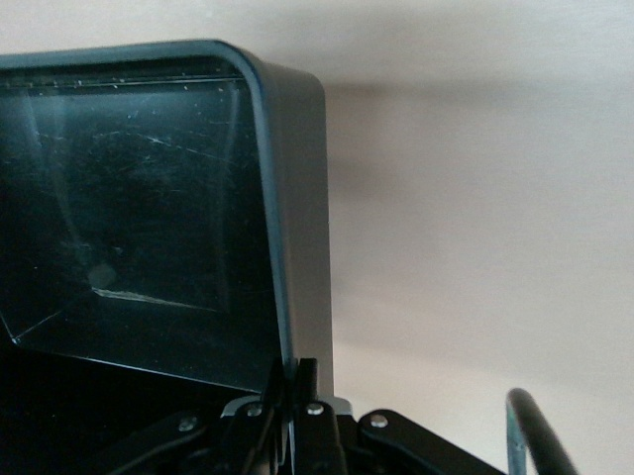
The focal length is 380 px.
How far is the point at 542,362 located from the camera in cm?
36.0

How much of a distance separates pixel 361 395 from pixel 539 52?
398mm

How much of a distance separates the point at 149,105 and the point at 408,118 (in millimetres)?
191

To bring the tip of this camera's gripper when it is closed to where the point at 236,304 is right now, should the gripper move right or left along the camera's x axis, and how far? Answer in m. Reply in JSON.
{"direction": "left", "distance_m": 0.045}

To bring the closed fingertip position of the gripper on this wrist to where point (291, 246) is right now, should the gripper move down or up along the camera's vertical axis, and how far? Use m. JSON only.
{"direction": "up", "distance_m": 0.057}

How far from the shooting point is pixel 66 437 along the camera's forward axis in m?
0.258

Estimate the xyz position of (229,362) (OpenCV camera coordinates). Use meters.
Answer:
(-0.066, 0.090, 0.278)

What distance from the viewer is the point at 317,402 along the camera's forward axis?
0.120m

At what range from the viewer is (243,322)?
10.35 inches

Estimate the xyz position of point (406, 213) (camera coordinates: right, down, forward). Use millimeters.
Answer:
(77, -23, 340)

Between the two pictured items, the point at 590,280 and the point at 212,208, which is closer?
the point at 212,208

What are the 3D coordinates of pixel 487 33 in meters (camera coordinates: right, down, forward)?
(0.115, -0.140, 0.258)

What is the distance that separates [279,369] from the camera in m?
0.148

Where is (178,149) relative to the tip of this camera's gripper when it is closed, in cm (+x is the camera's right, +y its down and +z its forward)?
(-6.9, -11.0, 5.3)

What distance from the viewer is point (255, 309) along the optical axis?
25.6 centimetres

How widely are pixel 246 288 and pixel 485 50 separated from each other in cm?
23.1

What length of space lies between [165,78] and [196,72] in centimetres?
1.8

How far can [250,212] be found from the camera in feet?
0.735

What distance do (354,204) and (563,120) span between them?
173mm

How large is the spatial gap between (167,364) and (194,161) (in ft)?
0.541

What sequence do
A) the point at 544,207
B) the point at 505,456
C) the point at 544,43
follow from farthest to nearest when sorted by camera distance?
1. the point at 505,456
2. the point at 544,207
3. the point at 544,43

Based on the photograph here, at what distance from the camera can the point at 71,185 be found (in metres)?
0.247

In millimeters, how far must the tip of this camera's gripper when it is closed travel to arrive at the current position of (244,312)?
104

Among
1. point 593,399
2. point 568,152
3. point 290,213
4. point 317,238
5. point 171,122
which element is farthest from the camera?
point 593,399

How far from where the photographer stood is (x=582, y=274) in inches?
12.19

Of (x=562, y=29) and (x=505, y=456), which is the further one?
(x=505, y=456)
